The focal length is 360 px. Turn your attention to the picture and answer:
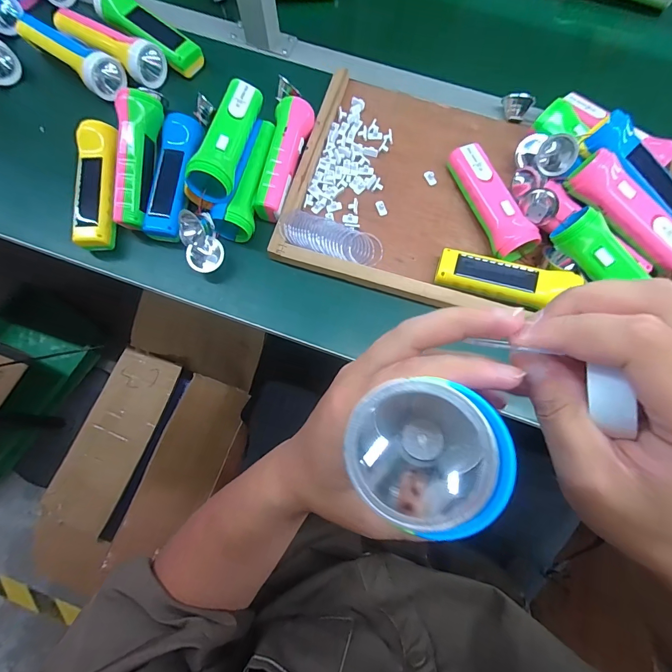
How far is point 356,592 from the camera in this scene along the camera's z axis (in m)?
0.318

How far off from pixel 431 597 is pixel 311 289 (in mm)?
337

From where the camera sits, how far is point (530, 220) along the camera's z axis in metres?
0.424

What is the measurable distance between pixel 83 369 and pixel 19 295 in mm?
277

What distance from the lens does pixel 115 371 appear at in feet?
2.846

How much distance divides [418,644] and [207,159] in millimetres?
504

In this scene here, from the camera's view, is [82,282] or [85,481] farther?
[82,282]

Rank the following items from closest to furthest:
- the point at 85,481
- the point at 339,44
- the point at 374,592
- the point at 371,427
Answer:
1. the point at 371,427
2. the point at 374,592
3. the point at 85,481
4. the point at 339,44

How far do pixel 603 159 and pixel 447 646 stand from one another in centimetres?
49.3

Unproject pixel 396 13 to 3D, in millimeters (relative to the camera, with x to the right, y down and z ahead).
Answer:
(143, -759, 857)

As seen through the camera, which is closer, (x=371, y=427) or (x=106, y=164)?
(x=371, y=427)

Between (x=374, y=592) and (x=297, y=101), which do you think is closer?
(x=374, y=592)

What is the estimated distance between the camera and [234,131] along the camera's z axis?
1.401 feet

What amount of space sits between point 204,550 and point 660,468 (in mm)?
274

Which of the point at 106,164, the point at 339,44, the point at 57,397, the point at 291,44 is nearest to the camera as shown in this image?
the point at 106,164

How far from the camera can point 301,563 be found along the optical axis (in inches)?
15.59

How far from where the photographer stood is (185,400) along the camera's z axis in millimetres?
741

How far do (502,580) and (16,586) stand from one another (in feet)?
4.180

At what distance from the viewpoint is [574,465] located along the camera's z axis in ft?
0.463

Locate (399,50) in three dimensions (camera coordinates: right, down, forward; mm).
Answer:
(161, -718, 914)

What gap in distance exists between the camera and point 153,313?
839mm

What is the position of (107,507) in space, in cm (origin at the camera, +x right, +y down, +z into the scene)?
(-48.7, 36.6, 77.4)

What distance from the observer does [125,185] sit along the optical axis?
1.423 ft
